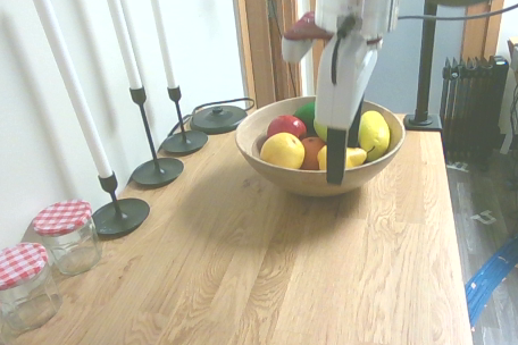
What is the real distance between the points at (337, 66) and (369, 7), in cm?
7.3
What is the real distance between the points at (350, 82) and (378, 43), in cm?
8.5
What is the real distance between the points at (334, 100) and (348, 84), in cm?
2.0
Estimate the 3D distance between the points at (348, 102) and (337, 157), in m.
0.100
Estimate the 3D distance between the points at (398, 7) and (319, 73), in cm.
11.4
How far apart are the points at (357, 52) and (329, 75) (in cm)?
3.3
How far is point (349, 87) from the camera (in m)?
0.413
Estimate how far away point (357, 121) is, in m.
0.579
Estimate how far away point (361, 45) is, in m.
0.432
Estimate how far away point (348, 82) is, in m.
0.411
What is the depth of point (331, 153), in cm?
50.3
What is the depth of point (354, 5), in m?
0.427
